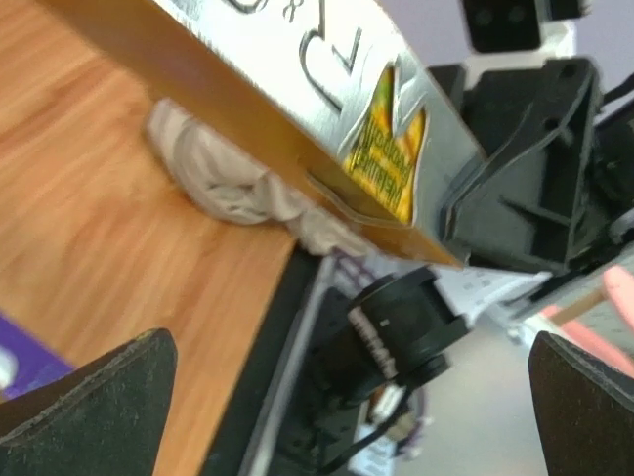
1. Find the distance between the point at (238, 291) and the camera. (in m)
0.581 metres
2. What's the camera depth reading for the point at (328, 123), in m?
0.163 metres
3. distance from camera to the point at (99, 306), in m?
0.483 metres
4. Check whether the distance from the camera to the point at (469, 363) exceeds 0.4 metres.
yes
